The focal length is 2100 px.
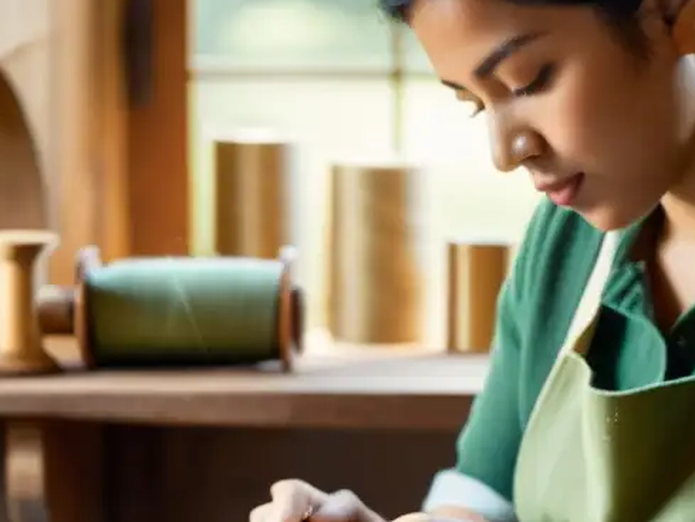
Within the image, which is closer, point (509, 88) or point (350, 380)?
point (509, 88)

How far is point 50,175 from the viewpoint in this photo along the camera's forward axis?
9.40 ft

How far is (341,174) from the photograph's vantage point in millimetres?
2824

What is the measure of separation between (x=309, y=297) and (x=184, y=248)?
0.21m

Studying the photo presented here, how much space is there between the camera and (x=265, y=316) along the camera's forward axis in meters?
2.64

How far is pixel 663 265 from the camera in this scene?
6.61 feet

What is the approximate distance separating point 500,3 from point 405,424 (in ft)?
3.00

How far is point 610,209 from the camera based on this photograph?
1800 millimetres

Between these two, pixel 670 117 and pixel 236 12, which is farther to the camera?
pixel 236 12

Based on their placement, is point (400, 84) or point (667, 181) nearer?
point (667, 181)

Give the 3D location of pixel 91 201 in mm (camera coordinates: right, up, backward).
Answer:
(-355, 83, -2945)

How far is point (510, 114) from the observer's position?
69.4 inches

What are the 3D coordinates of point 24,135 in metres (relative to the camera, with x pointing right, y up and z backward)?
(-0.44, 0.17, -2.91)

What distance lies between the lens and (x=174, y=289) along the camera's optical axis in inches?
104

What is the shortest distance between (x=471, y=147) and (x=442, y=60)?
1.19 meters

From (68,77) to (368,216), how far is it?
0.45 meters

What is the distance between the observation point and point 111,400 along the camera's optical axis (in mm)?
2572

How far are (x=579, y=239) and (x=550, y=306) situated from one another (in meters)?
0.08

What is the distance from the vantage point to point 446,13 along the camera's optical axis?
1.77 metres

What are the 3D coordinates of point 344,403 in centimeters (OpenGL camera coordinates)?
(0, -17, -255)

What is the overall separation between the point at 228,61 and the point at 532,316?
1.03m
